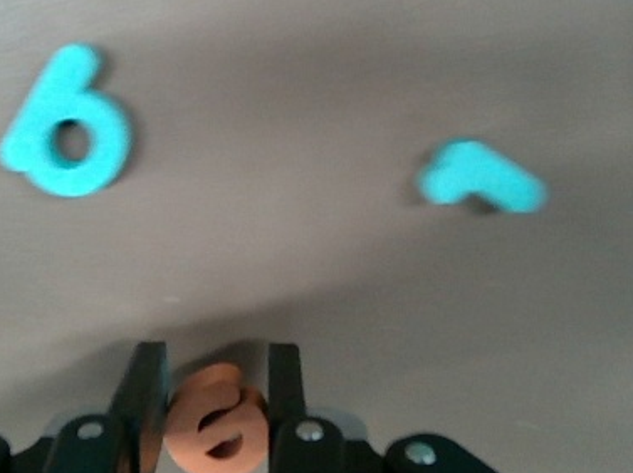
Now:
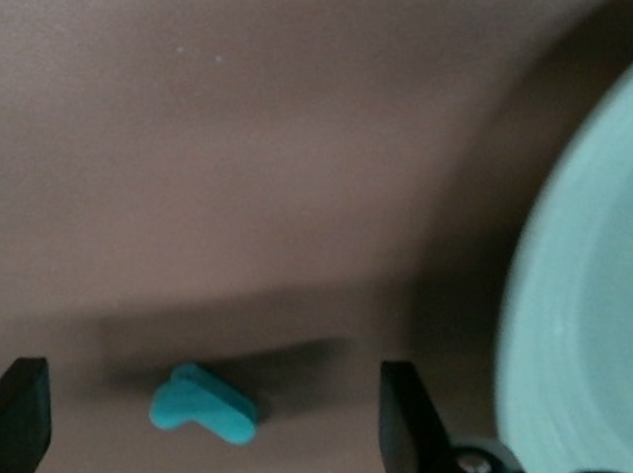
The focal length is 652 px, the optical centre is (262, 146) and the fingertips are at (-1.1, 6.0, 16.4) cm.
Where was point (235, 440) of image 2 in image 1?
[524, 208]
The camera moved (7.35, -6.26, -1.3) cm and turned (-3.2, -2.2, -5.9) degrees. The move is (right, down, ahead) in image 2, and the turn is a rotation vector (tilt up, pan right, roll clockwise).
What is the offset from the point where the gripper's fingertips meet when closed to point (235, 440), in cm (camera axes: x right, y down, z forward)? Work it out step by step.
Match in image 1: (524, 208)
Lens distortion: small
Without the rotation = (524, 208) rotated by (3.2, 2.2, 5.9) degrees = (546, 200)
Disparity in x = 546 - 235 = 311 px
Pixels from centre = 546 - 262 = 284 px
Depth = (focal length * move right - pixels from centre * move ahead) / disparity = (652 * 7.35 - 284 * (-1.3)) / 311 = (4792.2 - (-369.2)) / 311 = 5161.4 / 311 = 16.6 cm
Right of the camera = (x - centre x) * depth / focal length = (235 - 262) * 16.6 / 652 = -0.7 cm
Down from the camera = (y - centre y) * depth / focal length = (440 - 146) * 16.6 / 652 = 7.5 cm
From the fingertips = (right, down, depth) - fingertips = (-0.7, 7.5, 16.6) - (-1.1, 6.0, 16.4) = (0.4, 1.5, 0.2) cm
Is that point where the fingertips would close? maybe
